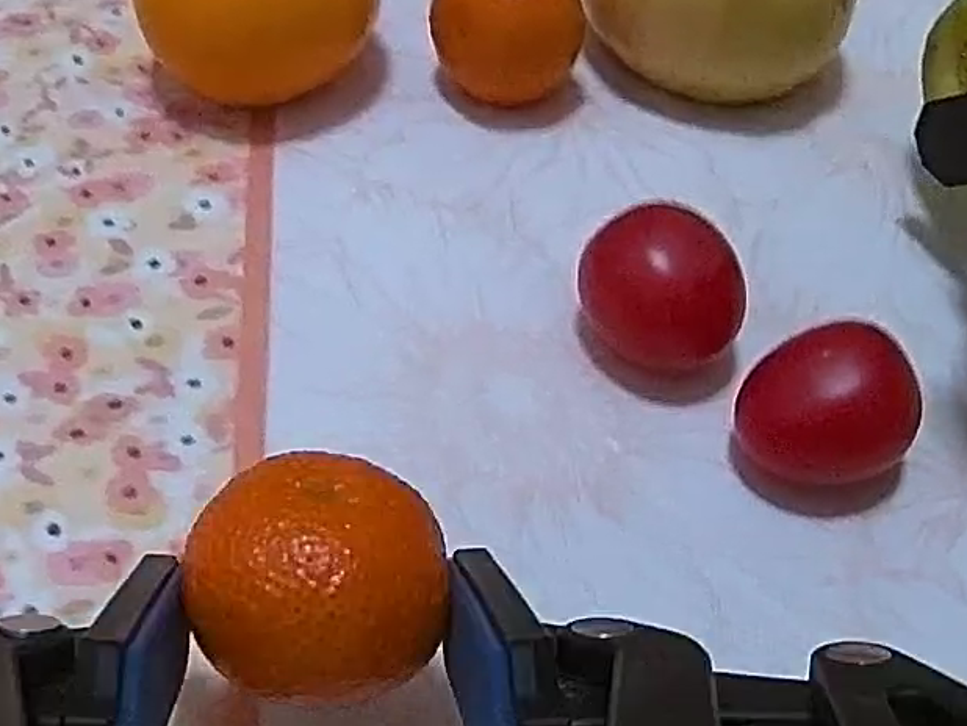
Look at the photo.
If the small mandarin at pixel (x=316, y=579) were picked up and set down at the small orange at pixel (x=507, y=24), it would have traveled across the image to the right.
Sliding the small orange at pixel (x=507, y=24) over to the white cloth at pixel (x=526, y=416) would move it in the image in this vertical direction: down.
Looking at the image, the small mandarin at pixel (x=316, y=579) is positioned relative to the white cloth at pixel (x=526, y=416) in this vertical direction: down.
